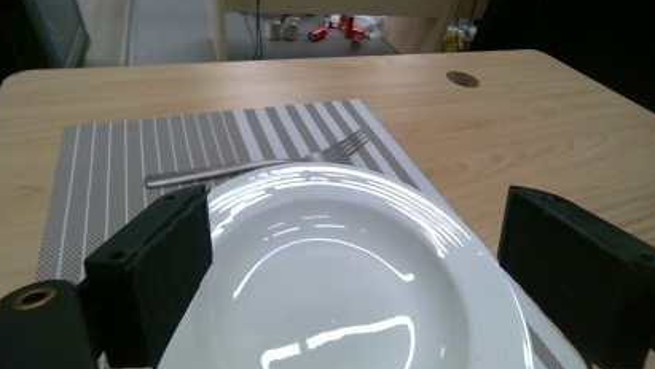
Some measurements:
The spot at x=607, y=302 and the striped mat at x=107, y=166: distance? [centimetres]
The distance is about 32.4 centimetres.
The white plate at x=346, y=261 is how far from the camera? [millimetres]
The camera is 236 millimetres from the white plate at x=346, y=261.
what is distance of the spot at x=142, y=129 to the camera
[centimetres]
About 32.3 centimetres.
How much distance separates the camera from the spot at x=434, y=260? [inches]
Its depth is about 8.8 inches.
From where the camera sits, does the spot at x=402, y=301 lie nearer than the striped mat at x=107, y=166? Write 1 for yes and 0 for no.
1
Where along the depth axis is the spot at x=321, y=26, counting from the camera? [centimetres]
The depth is 238.1 centimetres.
